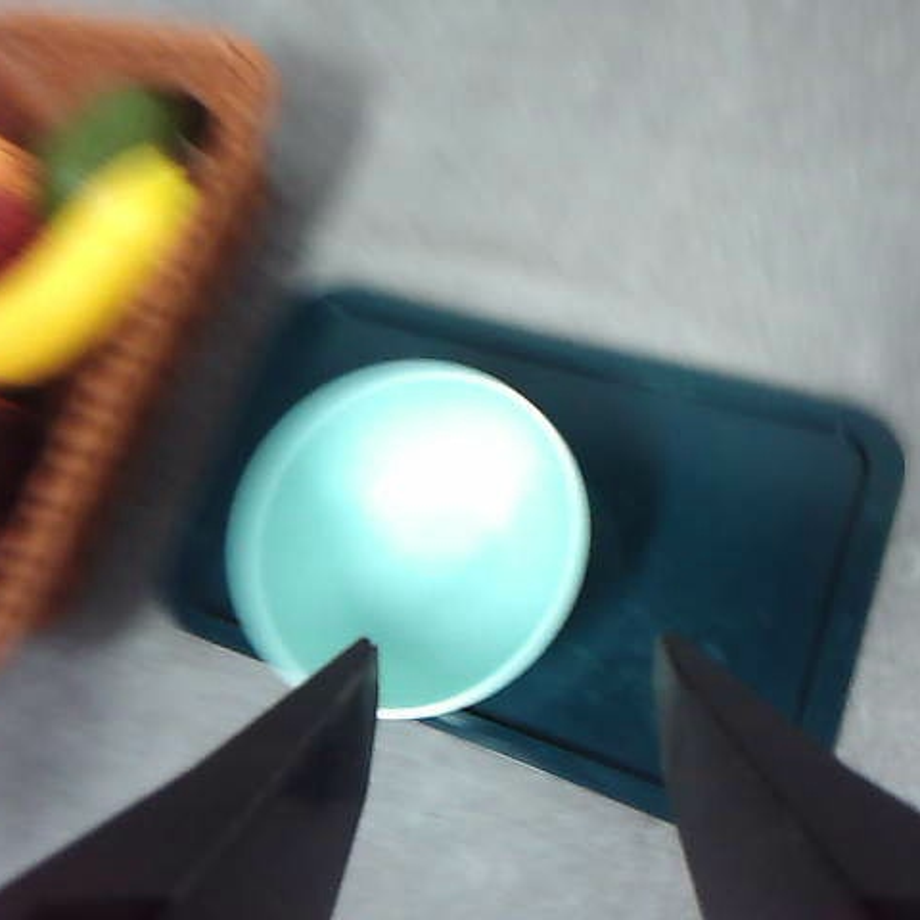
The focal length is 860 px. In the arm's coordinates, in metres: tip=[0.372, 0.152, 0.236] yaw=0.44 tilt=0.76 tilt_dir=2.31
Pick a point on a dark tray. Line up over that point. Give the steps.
Dark tray: at (746, 497)
Where the gripper would land: (663, 731)
Gap right in the image ≈ 0.035 m
Gap up in the image ≈ 0.084 m
Image right, in the arm's axes = (cos(yaw), sin(yaw)) = (cos(0.44), sin(0.44)) = (0.905, 0.426)
Image up, in the arm's axes = (-sin(yaw), cos(yaw)) = (-0.426, 0.905)
Move = gap right × image right + gap up × image up = 0.035 × (0.905, 0.426) + 0.084 × (-0.426, 0.905) = (-0.004, 0.091) m
Target = tip + move = (0.372, 0.152) + (-0.004, 0.091) = (0.368, 0.243) m
Length of the move = √((-0.004)² + 0.091²) = 0.091 m
Lined up before moving (within 0.02 m)? 0.091 ≥ 0.02, so no
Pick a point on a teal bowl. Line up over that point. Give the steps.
Teal bowl: at (413, 512)
Where the gripper would land: (663, 731)
Gap right in the image ≈ -0.093 m
Gap up in the image ≈ 0.081 m
Image right, in the arm's axes = (cos(yaw), sin(yaw)) = (cos(0.44), sin(0.44)) = (0.905, 0.426)
Image up, in the arm's axes = (-sin(yaw), cos(yaw)) = (-0.426, 0.905)
Move = gap right × image right + gap up × image up = -0.093 × (0.905, 0.426) + 0.081 × (-0.426, 0.905) = (-0.119, 0.034) m
Target = tip + move = (0.372, 0.152) + (-0.119, 0.034) = (0.253, 0.186) m
Length of the move = √((-0.119)² + 0.034²) = 0.124 m
Lined up before moving (within 0.02 m)? 0.124 ≥ 0.02, so no
